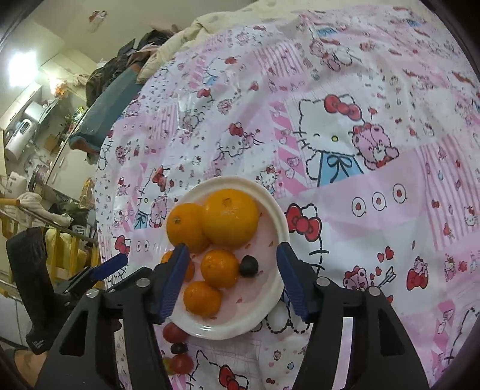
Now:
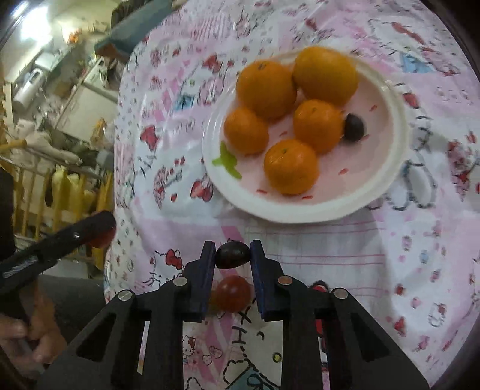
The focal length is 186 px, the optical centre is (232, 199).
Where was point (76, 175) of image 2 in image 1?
[68, 235]
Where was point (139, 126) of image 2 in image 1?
[112, 235]
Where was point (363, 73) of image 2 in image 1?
[265, 207]
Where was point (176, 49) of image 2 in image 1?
[135, 149]
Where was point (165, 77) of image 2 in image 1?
[129, 182]
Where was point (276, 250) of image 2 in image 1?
[201, 343]
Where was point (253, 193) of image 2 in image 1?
[182, 312]
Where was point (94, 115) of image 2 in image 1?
[82, 175]
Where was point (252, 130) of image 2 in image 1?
hidden
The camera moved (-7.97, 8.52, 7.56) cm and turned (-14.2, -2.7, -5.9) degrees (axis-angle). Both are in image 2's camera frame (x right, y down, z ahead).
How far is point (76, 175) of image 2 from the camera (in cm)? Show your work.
Match in image 1: (68, 235)
Lens distortion: too large to triangulate
Depth ≈ 134.8 cm
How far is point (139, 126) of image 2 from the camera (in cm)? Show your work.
Match in image 1: (112, 235)
Lens distortion: too large to triangulate
Depth ≈ 25.9 cm
